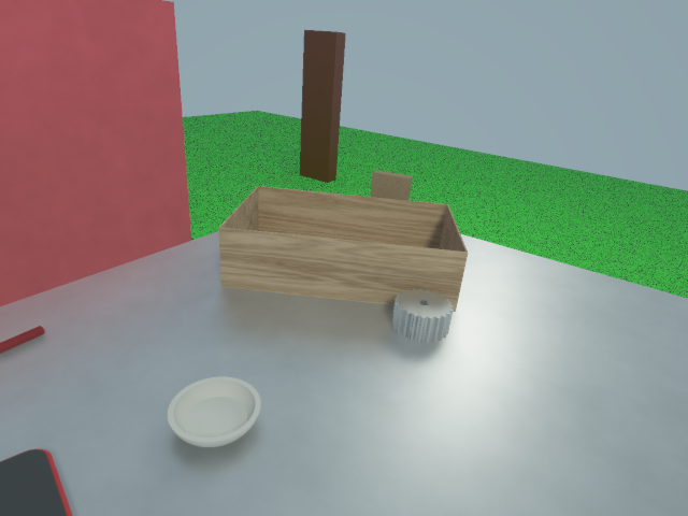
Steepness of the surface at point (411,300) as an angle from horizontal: 0 degrees
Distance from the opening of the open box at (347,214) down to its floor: 5.8 cm
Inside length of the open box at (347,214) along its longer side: 21.5 cm
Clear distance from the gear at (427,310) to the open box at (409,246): 0.6 cm
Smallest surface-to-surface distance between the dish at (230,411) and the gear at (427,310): 13.5 cm
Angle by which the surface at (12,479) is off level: 0 degrees
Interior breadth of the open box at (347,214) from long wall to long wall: 13.1 cm
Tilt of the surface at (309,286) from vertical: 0 degrees
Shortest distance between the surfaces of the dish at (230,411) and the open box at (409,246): 13.4 cm
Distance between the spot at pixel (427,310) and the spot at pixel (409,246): 5.8 cm
